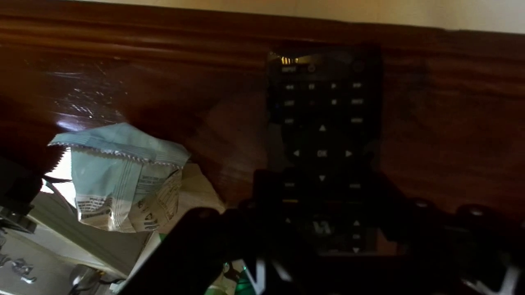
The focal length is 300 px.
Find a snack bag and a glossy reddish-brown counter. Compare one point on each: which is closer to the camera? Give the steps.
Snack bag: at (123, 180), depth ≈ 20.4 cm
Glossy reddish-brown counter: at (443, 123), depth ≈ 17.5 cm
Compare the depths: 17.5 < 20.4
Closer: glossy reddish-brown counter
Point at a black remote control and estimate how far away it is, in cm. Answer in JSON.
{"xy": [322, 102], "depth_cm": 15.6}
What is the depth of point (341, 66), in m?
0.153
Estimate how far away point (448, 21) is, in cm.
13.6
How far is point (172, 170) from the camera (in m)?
0.215
